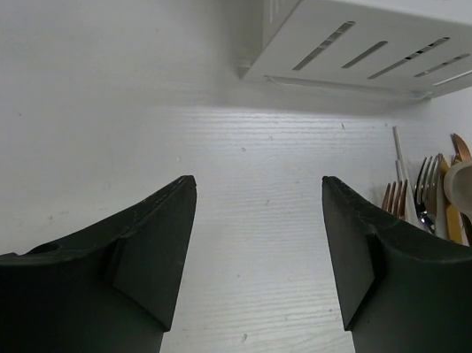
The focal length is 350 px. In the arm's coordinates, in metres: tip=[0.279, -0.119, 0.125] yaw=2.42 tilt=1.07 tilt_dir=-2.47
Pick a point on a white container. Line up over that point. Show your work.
White container: at (383, 11)
Going straight down, the gripper lands at: (215, 190)
Offset right in the image ≈ 0.059 m
Offset up in the image ≈ 0.081 m
Image right, in the arm's axes = (cos(yaw), sin(yaw)) = (cos(2.42), sin(2.42)) = (-0.751, 0.661)
Image up, in the arm's axes = (-sin(yaw), cos(yaw)) = (-0.661, -0.751)
Move = offset right · image right + offset up · image up = 0.059 · (-0.751, 0.661) + 0.081 · (-0.661, -0.751) = (-0.098, -0.022) m
Goal = tip + move = (0.279, -0.119) + (-0.098, -0.022) = (0.181, -0.141) m
Distance to move = √((-0.098)² + (-0.022)²) = 0.100 m
Lined up before moving (within 0.02 m)? 0.100 ≥ 0.02, so no
